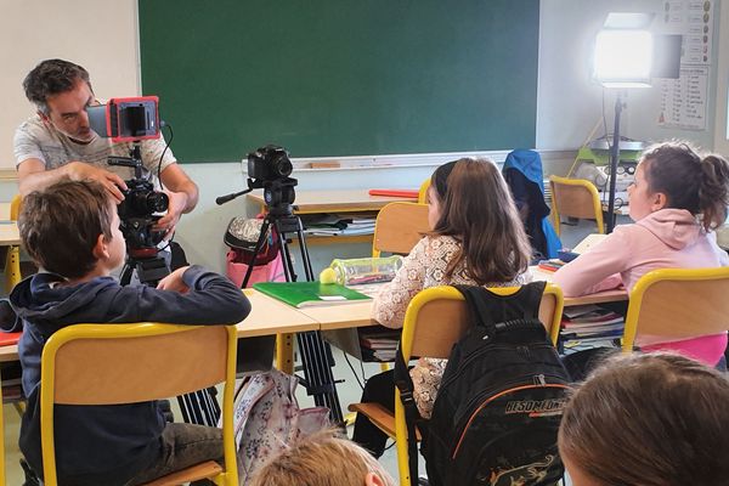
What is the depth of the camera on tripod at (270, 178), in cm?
326.4
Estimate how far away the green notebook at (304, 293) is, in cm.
275.4
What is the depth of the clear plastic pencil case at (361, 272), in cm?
298.0
